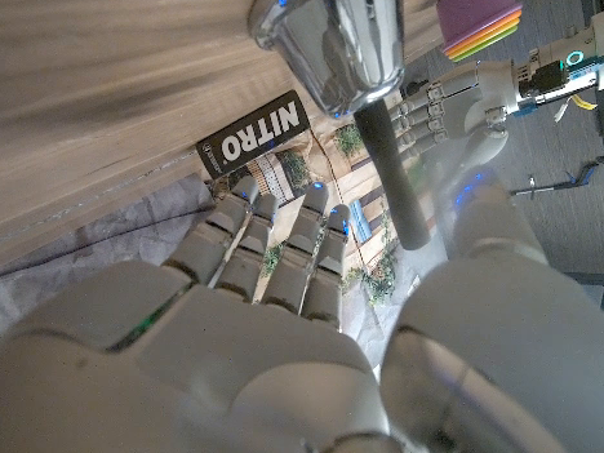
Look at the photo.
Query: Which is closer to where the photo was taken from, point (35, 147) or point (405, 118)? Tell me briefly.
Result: Between point (35, 147) and point (405, 118), the lens is nearest to point (35, 147).
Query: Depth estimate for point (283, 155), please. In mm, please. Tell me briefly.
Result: The z-distance from the camera to point (283, 155) is 771 mm.
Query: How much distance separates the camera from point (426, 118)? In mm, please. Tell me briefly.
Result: Point (426, 118) lies at roughly 451 mm from the camera.
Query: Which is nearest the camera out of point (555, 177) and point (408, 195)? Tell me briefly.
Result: Between point (555, 177) and point (408, 195), the lens is nearest to point (408, 195).
